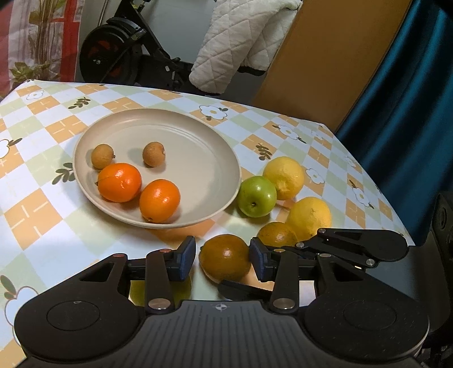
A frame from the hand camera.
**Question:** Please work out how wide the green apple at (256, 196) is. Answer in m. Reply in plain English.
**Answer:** The green apple at (256, 196) measures 0.044 m across.

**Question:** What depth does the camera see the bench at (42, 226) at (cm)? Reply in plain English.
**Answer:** The bench at (42, 226) sits 14.6 cm from the camera.

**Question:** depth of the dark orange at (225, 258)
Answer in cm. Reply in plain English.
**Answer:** The distance between the lens and the dark orange at (225, 258) is 16.2 cm.

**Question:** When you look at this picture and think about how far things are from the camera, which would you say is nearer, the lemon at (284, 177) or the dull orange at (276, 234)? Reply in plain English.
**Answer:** Out of the lemon at (284, 177) and the dull orange at (276, 234), closest to the camera is the dull orange.

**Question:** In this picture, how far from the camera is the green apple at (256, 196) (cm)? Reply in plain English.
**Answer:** Seen from the camera, the green apple at (256, 196) lies at a depth of 22.2 cm.

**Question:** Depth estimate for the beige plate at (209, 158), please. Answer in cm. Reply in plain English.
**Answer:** The range from the camera to the beige plate at (209, 158) is 28.2 cm.

